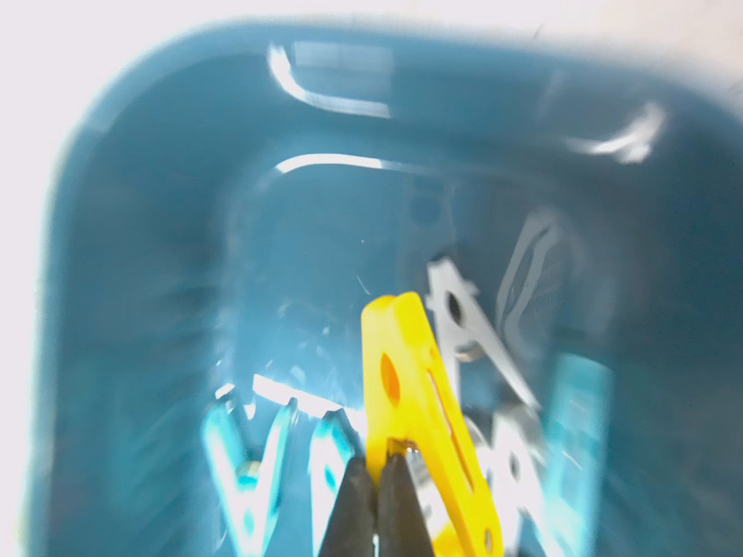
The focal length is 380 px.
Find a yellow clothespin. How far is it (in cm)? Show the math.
Pixel: (412, 408)
Edge pixels: (366, 458), (464, 422)
Size in pixels = sqrt((464 - 366)^2 + (458 - 422)^2) = 104 px
Actual size: about 2.3 cm
Depth = focal length * actual size / size in pixels = 380 * 2.3 / 104 = 8.4 cm
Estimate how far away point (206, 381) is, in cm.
14.3
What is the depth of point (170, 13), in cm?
14.4
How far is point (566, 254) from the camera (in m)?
0.130
